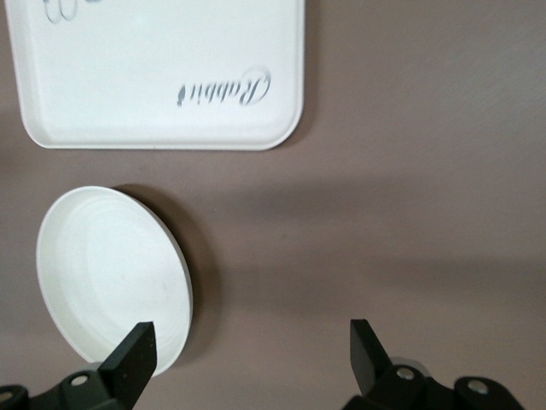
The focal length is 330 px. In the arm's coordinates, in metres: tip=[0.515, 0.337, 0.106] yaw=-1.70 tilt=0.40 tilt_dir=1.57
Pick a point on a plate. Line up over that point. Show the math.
Plate: at (113, 268)
Going straight down, the gripper lands at: (313, 259)
Error right in the picture ≈ -0.212 m
Error up in the picture ≈ -0.031 m
Picture right, in the arm's axes = (cos(yaw), sin(yaw)) = (cos(-1.70), sin(-1.70)) = (-0.129, -0.992)
Picture up, in the arm's axes = (-sin(yaw), cos(yaw)) = (0.992, -0.129)
Move = error right · picture right + error up · picture up = -0.212 · (-0.129, -0.992) + (-0.031) · (0.992, -0.129) = (-0.003, 0.214) m
New position = tip + move = (0.515, 0.337) + (-0.003, 0.214) = (0.512, 0.551) m
Length of the move = √((-0.003)² + 0.214²) = 0.214 m
Lined up already (within 0.02 m)? 0.214 ≥ 0.02, so no
